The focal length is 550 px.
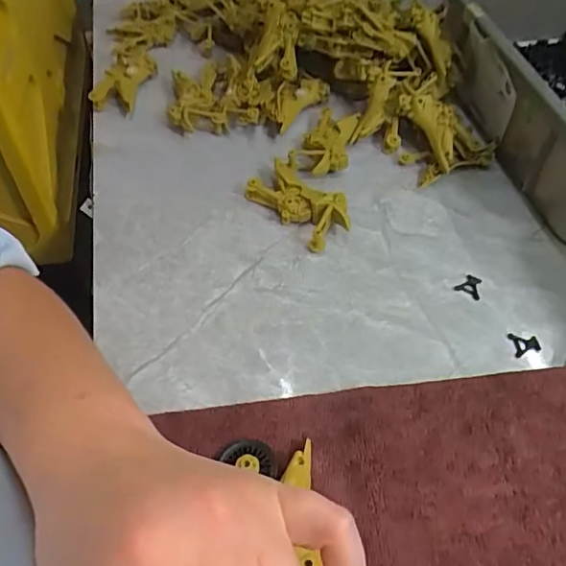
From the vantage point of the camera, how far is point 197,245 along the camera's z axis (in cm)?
47.8

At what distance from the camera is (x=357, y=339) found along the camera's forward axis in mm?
420

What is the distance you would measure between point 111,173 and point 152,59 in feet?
0.593

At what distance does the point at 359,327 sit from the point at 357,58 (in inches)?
12.45

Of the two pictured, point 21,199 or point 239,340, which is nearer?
point 239,340

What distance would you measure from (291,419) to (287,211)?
0.197 meters

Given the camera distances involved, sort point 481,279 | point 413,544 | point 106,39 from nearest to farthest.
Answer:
1. point 413,544
2. point 481,279
3. point 106,39

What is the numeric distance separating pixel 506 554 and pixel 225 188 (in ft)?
1.245

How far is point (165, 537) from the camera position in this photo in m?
0.154

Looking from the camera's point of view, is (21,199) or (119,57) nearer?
(21,199)

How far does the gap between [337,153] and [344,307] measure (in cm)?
16.9

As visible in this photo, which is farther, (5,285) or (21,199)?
(21,199)

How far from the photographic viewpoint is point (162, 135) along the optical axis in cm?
58.5

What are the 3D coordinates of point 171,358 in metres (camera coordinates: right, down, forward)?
(-0.082, 0.055, 0.405)

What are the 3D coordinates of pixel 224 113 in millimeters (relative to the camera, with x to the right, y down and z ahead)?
(-62, -180, 584)

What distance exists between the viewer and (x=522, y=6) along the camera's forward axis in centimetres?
56.7

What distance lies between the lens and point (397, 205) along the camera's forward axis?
1.670 ft

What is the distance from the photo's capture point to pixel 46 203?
536 millimetres

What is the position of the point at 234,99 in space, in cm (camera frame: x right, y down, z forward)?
(-5.2, -19.9, 59.5)

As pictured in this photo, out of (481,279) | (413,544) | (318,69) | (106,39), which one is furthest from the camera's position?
(106,39)

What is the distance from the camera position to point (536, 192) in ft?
1.635

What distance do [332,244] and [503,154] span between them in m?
0.203

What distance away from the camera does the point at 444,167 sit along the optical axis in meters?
0.525
